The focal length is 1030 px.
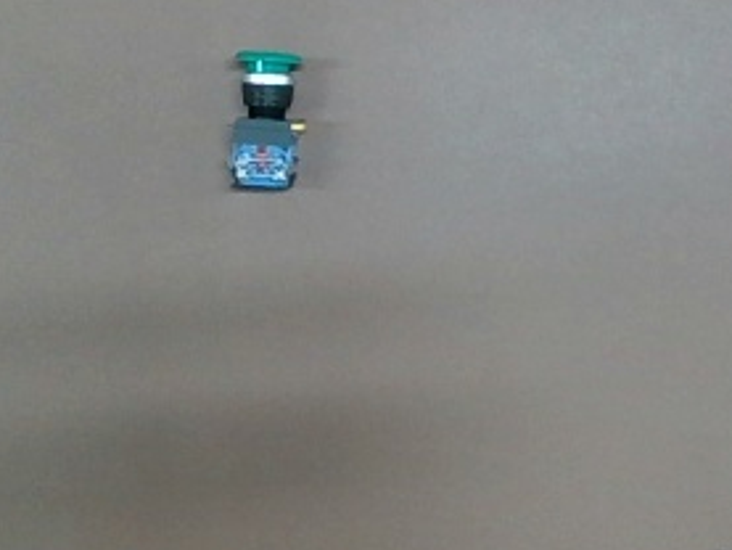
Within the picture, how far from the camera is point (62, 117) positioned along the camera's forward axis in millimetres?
625

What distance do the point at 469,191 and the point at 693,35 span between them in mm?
165

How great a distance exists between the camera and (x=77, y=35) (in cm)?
61.8

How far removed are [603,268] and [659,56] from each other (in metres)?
0.132

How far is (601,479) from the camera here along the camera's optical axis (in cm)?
62.8

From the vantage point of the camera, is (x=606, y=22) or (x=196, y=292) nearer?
(x=606, y=22)

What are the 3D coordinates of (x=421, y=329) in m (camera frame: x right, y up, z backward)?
(0.035, -0.032, -0.625)

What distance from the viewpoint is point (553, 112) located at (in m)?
0.603

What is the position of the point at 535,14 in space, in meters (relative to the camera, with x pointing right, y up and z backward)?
(0.101, 0.156, -0.596)

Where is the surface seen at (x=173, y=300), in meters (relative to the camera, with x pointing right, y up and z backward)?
(-0.114, -0.014, -0.633)

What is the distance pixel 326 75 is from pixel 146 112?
0.109 m

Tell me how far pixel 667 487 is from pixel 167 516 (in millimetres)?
306

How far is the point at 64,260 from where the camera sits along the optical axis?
63.5 centimetres

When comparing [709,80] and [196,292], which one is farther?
[196,292]

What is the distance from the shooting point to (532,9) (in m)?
0.596

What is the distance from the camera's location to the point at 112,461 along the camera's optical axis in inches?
25.49

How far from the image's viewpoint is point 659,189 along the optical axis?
23.77 inches

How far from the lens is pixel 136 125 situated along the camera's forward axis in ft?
2.040

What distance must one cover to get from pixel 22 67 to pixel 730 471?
49.4 cm

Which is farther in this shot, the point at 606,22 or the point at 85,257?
the point at 85,257

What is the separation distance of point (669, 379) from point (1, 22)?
454mm
